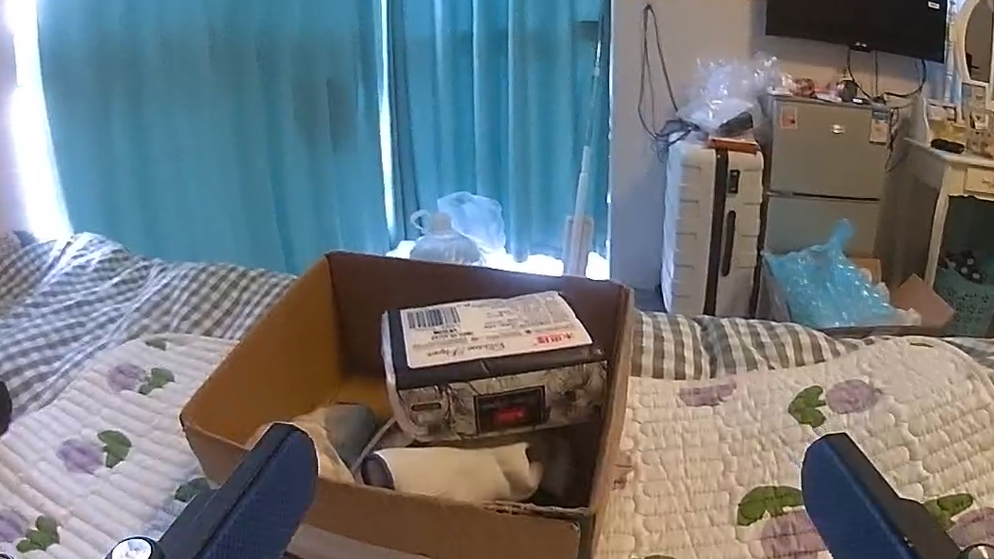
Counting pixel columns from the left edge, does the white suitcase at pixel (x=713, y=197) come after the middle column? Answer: Yes.
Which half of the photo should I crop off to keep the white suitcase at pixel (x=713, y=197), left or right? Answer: Left.
